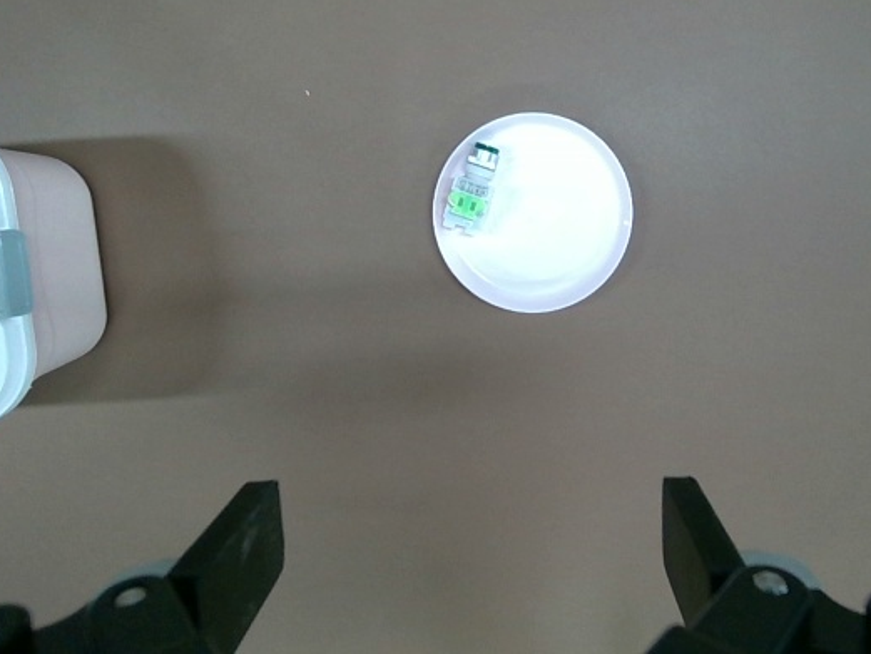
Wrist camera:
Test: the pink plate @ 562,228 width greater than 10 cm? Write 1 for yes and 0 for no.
1
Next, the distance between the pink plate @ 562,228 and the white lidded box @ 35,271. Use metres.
0.441
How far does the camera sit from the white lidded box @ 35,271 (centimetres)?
51.2
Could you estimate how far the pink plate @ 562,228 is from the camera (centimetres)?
61.3
